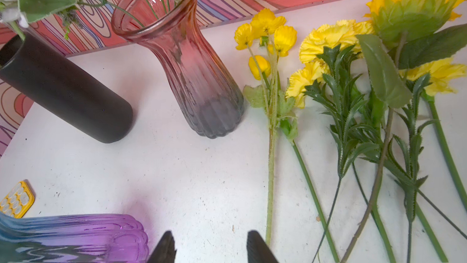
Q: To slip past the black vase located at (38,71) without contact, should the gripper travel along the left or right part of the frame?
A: right
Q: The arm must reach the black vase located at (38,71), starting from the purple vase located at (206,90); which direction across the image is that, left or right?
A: left
